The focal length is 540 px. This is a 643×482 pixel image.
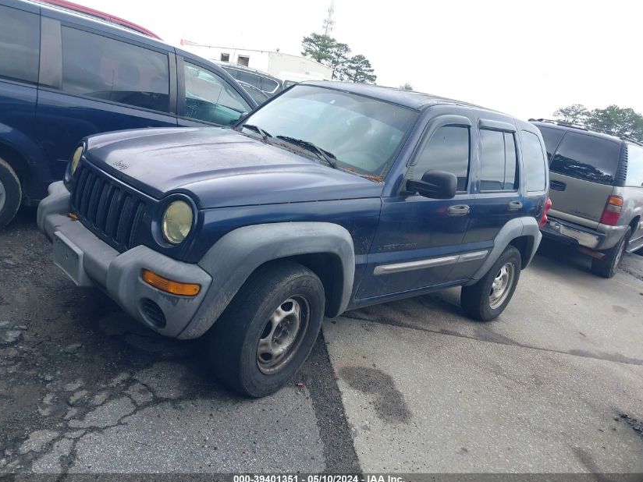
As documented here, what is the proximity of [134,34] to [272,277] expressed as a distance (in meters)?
3.25

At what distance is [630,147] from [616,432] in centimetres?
544

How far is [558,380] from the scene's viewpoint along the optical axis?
14.2ft

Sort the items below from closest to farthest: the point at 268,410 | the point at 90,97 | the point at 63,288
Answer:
the point at 268,410, the point at 63,288, the point at 90,97

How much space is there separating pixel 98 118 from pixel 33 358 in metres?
2.42

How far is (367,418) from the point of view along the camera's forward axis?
10.5 feet

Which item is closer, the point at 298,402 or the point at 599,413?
the point at 298,402

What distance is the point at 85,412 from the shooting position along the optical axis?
269 cm

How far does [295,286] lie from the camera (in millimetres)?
2958

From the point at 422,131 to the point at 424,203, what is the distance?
1.62 feet

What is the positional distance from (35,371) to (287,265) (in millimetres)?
1462

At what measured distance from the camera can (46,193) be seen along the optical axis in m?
4.59

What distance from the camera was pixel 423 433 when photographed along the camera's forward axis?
10.5 feet

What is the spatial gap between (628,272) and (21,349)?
30.6ft

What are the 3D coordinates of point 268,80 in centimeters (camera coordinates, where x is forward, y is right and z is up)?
(1520, -150, 450)

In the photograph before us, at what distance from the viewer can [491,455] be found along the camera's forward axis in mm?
3141

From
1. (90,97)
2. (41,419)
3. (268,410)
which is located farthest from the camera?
(90,97)

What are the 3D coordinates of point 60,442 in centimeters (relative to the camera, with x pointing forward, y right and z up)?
(246, -118, -91)

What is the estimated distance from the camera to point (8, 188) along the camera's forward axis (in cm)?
431

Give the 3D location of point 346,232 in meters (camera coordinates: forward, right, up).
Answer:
(3.17, 0.15, 0.05)

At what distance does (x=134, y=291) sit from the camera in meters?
2.69

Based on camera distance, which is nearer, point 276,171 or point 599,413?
point 276,171
